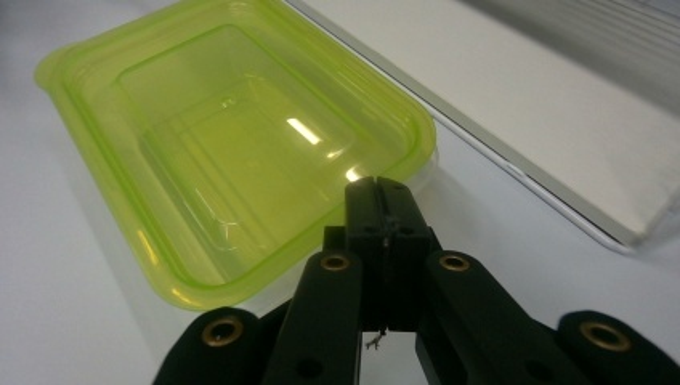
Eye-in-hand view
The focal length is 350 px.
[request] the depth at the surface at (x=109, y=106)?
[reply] Approximately 20.2 cm.
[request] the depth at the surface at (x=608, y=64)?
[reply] Approximately 19.5 cm.
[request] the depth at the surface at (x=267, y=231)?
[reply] Approximately 16.2 cm.
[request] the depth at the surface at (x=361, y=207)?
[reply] Approximately 9.0 cm.
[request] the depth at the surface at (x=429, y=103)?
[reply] Approximately 19.6 cm.
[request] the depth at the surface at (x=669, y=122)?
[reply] Approximately 17.2 cm.
